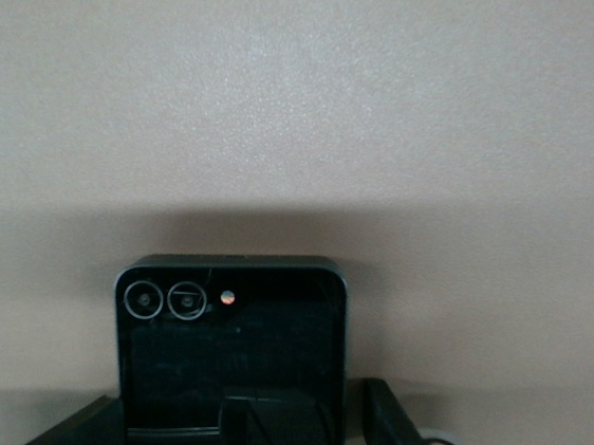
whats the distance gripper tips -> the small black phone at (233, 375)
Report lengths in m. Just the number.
0.044
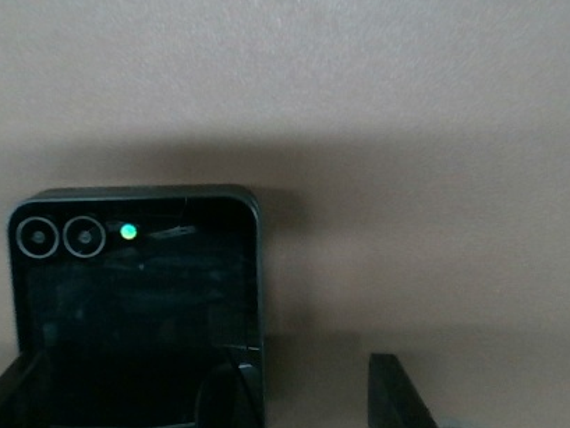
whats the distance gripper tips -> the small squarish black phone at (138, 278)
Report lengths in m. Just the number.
0.043
